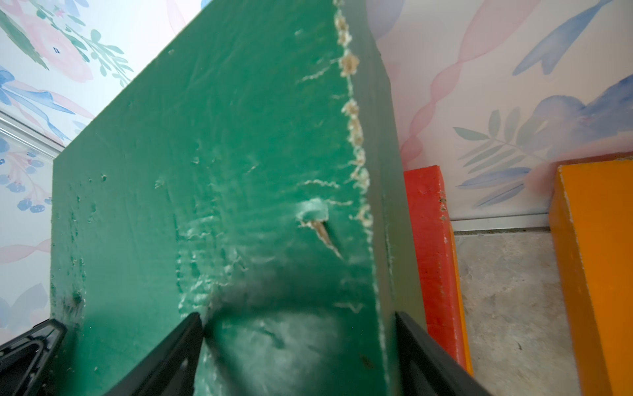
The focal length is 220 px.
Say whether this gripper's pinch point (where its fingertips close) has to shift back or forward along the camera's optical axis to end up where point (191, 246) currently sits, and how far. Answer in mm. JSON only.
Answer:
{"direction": "forward", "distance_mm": 19}

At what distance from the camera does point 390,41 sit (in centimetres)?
23.3

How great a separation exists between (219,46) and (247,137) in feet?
0.15

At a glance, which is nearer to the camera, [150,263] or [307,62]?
[307,62]

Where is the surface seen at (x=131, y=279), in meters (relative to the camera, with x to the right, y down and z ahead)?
(-0.106, 0.047, 0.138)

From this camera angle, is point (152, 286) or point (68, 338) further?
point (68, 338)

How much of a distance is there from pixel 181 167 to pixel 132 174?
0.166 ft

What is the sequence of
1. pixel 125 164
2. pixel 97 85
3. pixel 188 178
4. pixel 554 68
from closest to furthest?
pixel 188 178
pixel 125 164
pixel 554 68
pixel 97 85

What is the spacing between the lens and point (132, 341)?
0.13 meters

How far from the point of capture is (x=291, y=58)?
0.266 feet

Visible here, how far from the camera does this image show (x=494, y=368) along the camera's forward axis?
31.3 cm

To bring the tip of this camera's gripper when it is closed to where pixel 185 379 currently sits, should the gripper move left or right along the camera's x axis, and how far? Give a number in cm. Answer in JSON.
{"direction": "left", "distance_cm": 4.3}

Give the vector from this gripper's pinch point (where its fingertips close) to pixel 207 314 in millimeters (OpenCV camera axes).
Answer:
(-48, 4, 16)

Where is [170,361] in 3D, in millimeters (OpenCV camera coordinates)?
(-41, 48, 70)

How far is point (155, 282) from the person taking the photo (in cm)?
12.9

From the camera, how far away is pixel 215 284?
4.23 inches

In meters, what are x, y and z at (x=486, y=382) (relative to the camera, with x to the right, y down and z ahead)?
(0.259, 0.241, 0.312)

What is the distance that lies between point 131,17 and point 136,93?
22.3 centimetres

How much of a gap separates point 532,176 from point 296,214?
415mm

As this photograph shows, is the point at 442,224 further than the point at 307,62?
Yes

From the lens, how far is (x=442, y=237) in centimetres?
21.4

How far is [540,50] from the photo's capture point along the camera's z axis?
21.0 centimetres

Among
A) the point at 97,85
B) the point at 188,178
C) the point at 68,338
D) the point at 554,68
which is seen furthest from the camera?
the point at 97,85

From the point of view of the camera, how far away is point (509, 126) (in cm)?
27.2

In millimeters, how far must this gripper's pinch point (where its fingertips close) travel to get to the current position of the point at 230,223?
52

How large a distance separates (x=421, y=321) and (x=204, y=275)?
0.12 meters

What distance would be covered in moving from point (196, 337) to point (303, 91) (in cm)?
9.5
